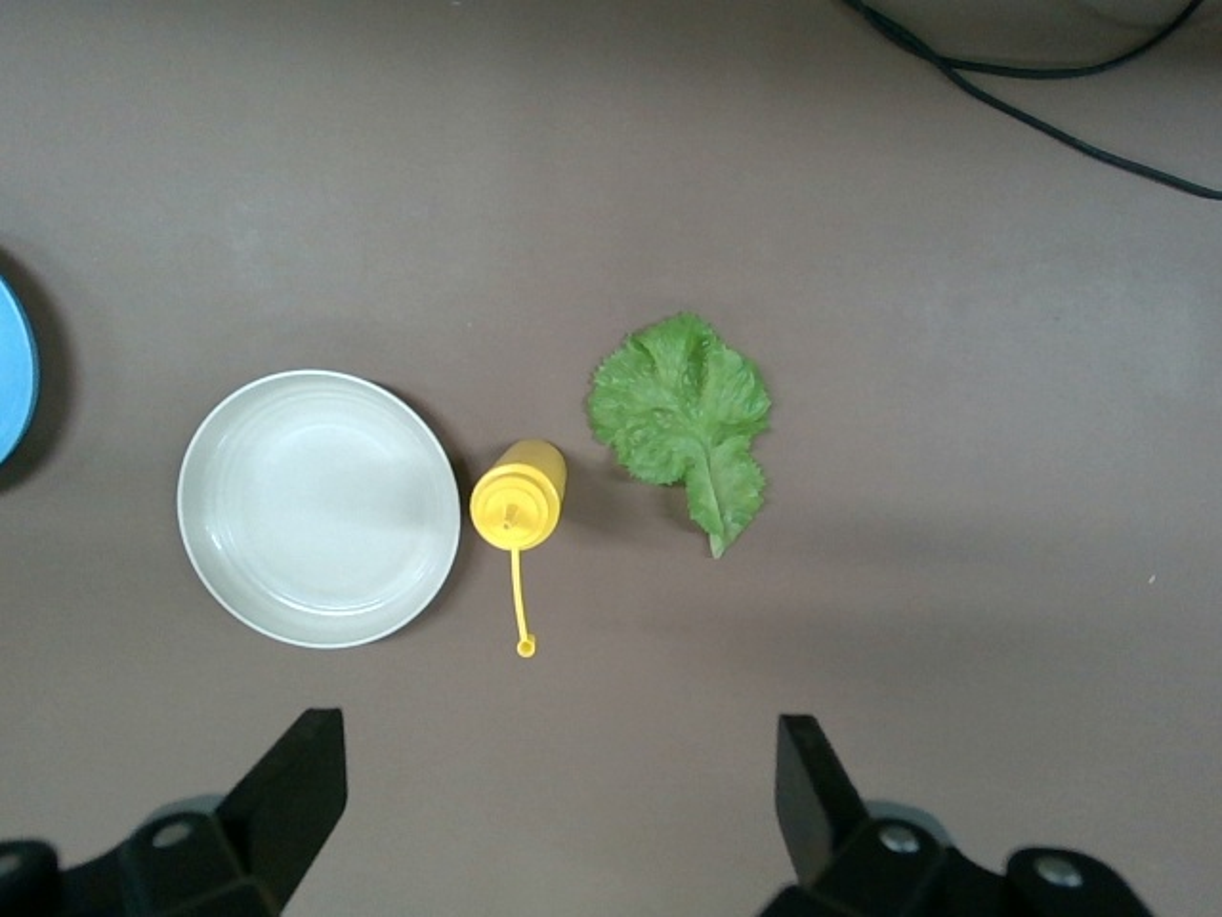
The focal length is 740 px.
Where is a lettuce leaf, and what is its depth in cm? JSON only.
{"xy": [680, 402], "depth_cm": 51.1}
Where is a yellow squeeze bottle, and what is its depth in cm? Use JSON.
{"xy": [520, 495], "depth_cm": 38.2}
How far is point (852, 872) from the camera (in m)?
0.097
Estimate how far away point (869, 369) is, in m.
0.523
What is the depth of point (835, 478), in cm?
53.4
